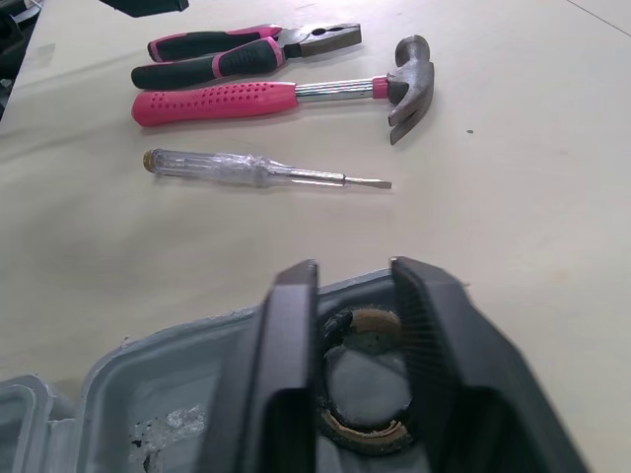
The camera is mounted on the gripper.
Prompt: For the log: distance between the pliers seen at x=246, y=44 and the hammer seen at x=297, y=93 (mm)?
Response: 59mm.

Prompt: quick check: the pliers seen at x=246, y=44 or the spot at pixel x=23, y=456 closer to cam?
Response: The spot at pixel x=23, y=456.

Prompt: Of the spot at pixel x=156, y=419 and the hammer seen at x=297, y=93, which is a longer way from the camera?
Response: The hammer seen at x=297, y=93.

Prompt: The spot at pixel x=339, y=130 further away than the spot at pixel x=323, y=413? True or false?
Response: True.

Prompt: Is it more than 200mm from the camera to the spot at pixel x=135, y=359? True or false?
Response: False.

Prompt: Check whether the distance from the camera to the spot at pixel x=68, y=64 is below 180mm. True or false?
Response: False.

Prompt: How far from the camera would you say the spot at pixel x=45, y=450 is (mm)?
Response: 117mm.

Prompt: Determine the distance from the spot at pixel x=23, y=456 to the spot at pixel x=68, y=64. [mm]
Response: 339mm.

